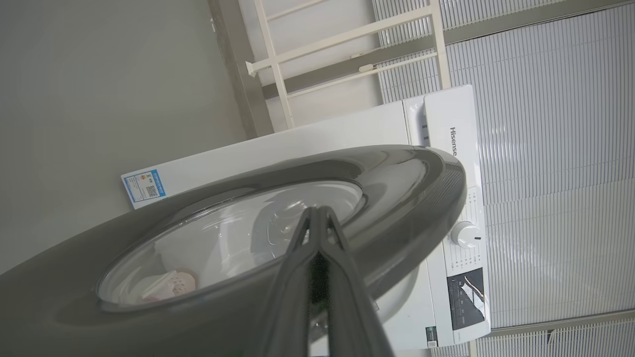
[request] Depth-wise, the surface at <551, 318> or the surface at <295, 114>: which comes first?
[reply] surface at <295, 114>
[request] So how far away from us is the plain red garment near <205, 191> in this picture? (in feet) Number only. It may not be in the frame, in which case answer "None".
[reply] None
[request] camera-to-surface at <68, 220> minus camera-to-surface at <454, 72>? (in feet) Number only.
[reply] -2.6
